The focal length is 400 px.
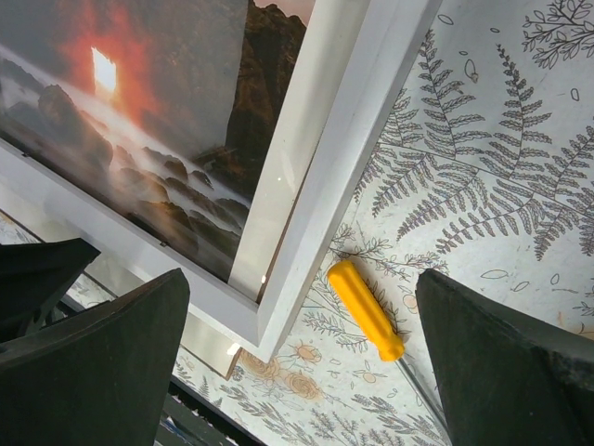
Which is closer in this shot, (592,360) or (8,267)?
(592,360)

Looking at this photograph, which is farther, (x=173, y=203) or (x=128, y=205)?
(x=128, y=205)

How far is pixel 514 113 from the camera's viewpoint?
164 mm

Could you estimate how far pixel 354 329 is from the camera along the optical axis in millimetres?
261

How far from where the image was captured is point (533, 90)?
0.518 feet

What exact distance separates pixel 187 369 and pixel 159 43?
0.965 ft

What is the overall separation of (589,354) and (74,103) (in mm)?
324

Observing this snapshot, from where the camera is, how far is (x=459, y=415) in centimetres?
10.7

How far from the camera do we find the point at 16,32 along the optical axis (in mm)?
285

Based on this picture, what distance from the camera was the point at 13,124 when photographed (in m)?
0.337

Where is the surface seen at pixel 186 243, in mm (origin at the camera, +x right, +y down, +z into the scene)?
(-82, 16, 299)

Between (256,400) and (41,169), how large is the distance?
271 mm

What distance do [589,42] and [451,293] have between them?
110mm

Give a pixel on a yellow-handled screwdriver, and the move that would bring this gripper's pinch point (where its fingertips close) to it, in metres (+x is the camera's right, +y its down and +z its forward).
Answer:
[366, 309], offset (0.038, 0.030, 0.081)

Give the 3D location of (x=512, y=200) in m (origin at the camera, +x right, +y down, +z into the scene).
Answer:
(0.098, -0.010, 0.179)

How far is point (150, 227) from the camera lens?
310 mm

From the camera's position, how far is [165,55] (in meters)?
0.232

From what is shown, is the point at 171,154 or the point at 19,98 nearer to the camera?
the point at 171,154
